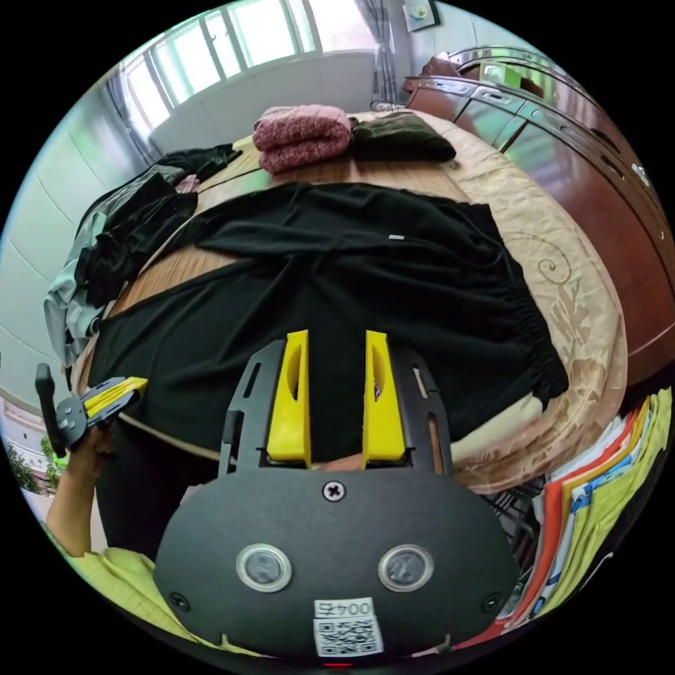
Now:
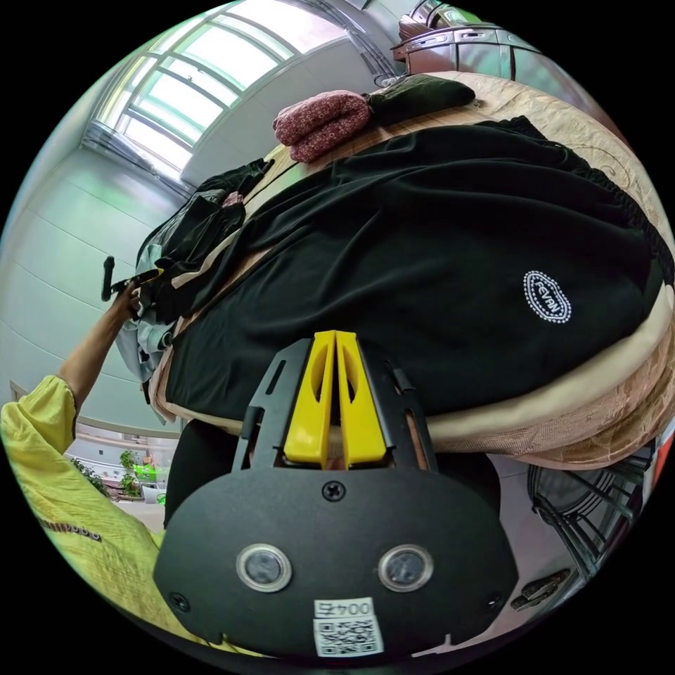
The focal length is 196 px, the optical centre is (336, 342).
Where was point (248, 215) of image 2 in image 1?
[198, 210]
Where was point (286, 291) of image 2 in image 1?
[224, 318]
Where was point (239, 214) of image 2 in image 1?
[190, 206]
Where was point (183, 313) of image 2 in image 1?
[113, 298]
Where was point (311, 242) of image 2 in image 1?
[254, 276]
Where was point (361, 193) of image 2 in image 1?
[308, 245]
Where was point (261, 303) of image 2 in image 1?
[198, 322]
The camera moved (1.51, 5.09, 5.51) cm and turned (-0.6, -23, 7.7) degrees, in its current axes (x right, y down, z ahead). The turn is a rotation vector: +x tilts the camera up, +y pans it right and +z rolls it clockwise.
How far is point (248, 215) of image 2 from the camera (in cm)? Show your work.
Match in image 1: (198, 210)
Lens distortion: too large to triangulate
Depth: about 60.6 cm
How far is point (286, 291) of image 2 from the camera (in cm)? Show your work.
Match in image 1: (224, 318)
Lens distortion: too large to triangulate
Depth: about 28.1 cm
